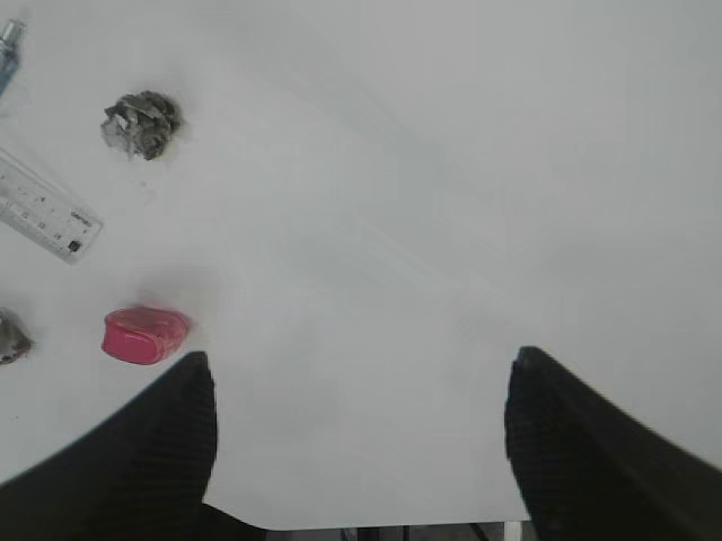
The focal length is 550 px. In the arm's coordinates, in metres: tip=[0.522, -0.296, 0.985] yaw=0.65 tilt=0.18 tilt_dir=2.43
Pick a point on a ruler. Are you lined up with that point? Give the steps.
Ruler: pixel (41, 213)
Spot straight below the gripper: (364, 209)
Gap right in the picture ≈ -0.179 m
Gap up in the picture ≈ -0.002 m
Picture right, in the arm's axes = (cos(yaw), sin(yaw)) = (cos(0.65), sin(0.65)) = (0.796, 0.605)
Picture up, in the arm's axes = (-sin(yaw), cos(yaw)) = (-0.605, 0.796)
Move = gap right · picture right + gap up · picture up = -0.179 · (0.796, 0.605) + (-0.002) · (-0.605, 0.796) = (-0.141, -0.110) m
Target = tip + move = (0.522, -0.296) + (-0.141, -0.110) = (0.381, -0.406) m
Distance to move = √((-0.141)² + (-0.110)²) = 0.179 m
Lined up (within 0.02 m)? 0.179 ≥ 0.02, so no
